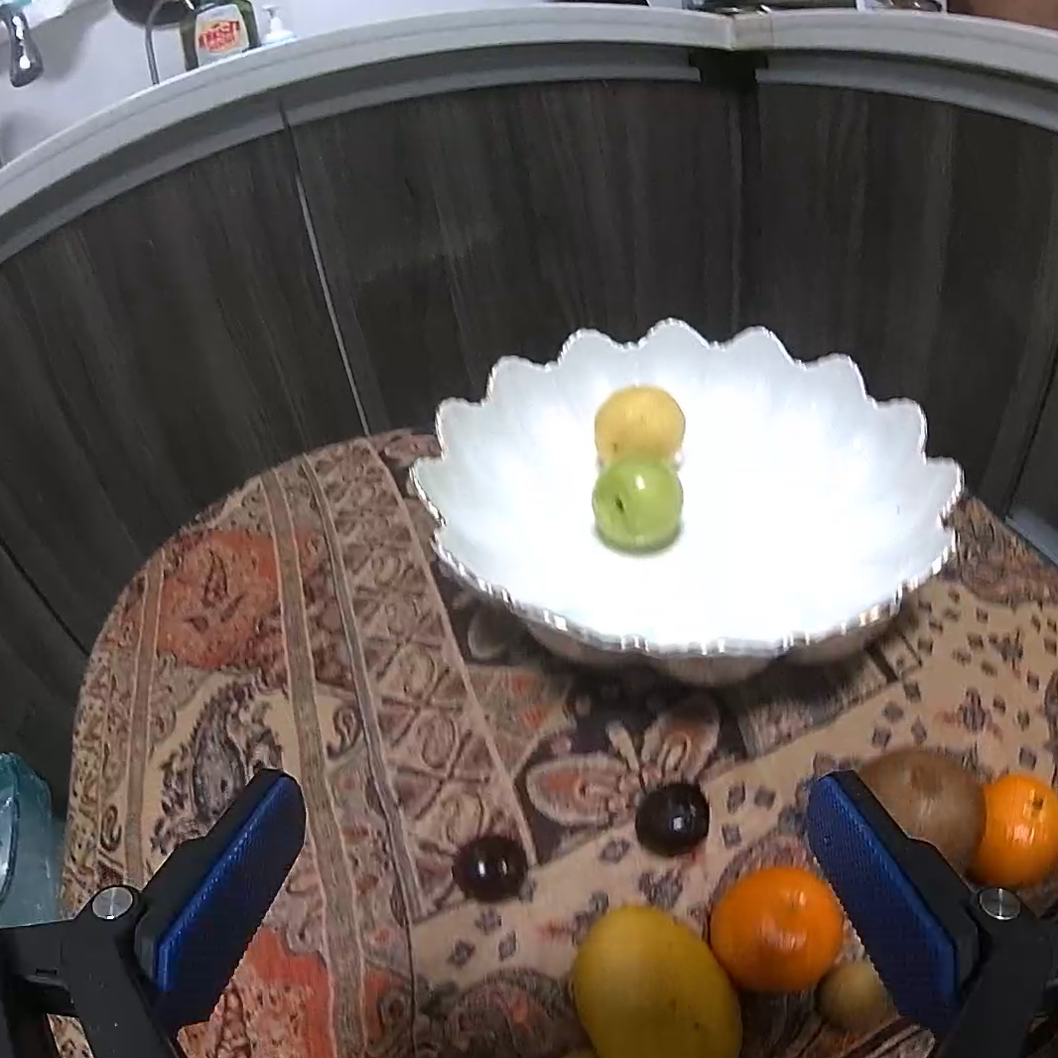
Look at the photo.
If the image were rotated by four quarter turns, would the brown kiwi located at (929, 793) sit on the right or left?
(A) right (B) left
A
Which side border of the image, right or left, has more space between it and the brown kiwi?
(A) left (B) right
A
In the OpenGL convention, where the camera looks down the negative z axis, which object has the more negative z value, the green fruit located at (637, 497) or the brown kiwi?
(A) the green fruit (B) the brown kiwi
A
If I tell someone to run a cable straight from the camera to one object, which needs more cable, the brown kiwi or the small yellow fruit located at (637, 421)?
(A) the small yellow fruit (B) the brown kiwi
A
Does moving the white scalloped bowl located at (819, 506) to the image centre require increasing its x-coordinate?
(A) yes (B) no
B
